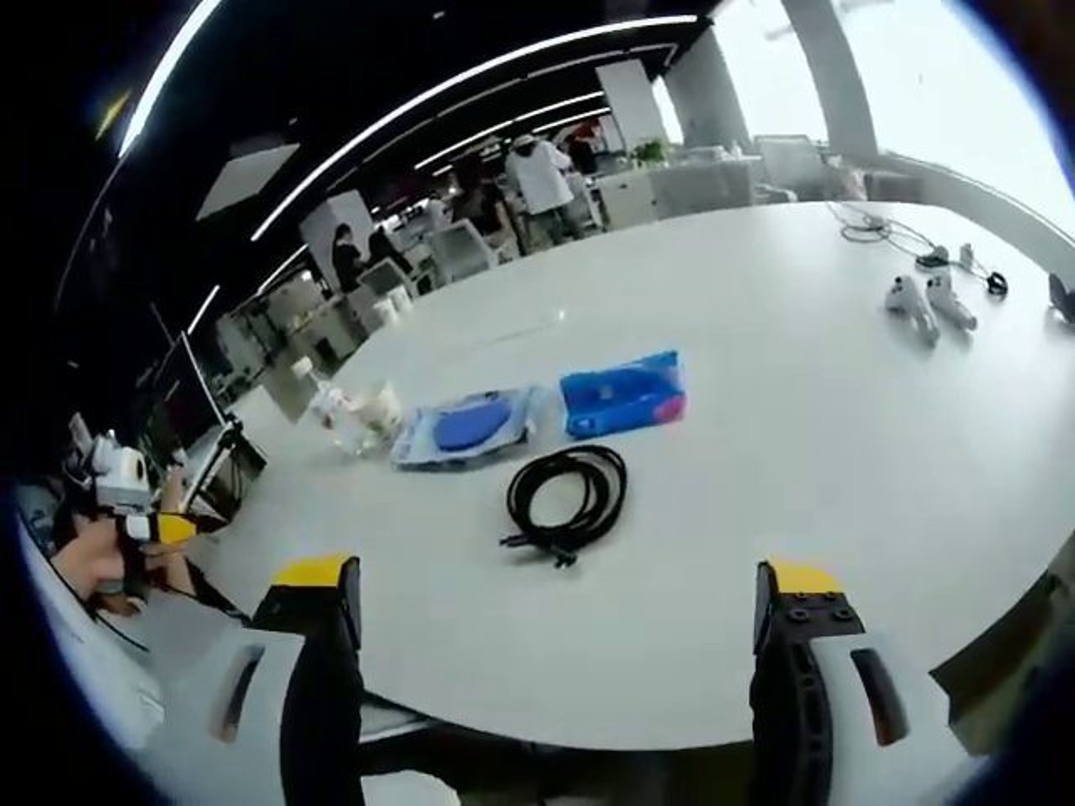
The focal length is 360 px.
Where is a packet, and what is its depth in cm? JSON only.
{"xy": [624, 393], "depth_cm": 37.2}
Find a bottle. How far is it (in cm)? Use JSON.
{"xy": [341, 418], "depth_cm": 47.2}
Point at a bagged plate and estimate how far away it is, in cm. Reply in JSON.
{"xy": [462, 427], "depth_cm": 43.5}
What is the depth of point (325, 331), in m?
3.94
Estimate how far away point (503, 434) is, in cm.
40.2
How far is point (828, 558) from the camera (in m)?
0.18
